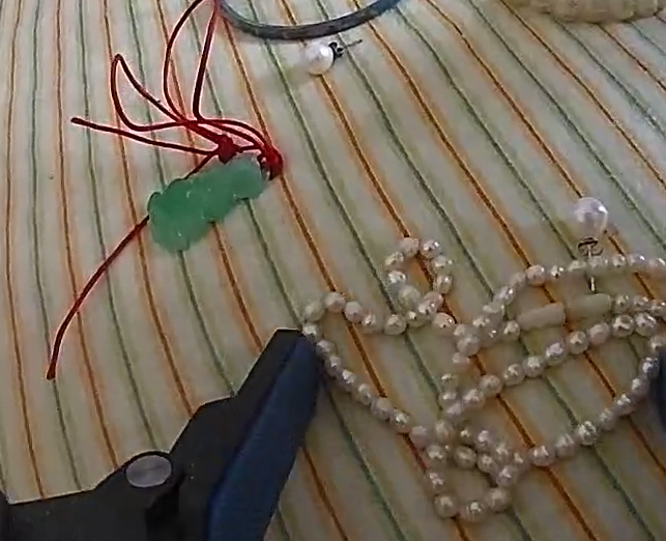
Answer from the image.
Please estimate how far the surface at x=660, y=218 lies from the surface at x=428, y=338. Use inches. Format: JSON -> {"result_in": 2.2}
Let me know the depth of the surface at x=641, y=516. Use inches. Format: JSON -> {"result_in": 3.8}
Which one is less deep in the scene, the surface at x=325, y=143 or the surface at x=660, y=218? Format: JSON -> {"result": "surface at x=660, y=218"}
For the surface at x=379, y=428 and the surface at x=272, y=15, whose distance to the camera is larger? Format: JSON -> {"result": "surface at x=272, y=15"}
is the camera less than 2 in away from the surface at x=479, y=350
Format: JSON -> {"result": false}
